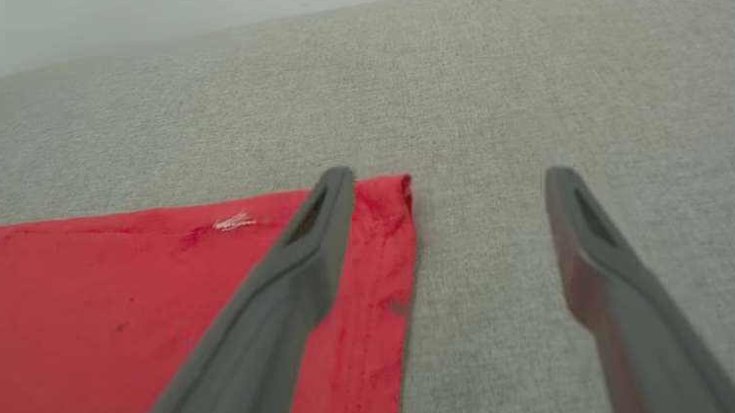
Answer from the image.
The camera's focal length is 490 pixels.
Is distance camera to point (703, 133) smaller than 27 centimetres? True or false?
True.
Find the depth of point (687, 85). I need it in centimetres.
Approximately 21.3 centimetres.
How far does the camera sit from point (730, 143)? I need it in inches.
Approximately 7.2 inches.
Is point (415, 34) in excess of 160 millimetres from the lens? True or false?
True.
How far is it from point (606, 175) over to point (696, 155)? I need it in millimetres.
Approximately 41 millimetres.
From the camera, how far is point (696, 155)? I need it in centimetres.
Approximately 18.4 centimetres.
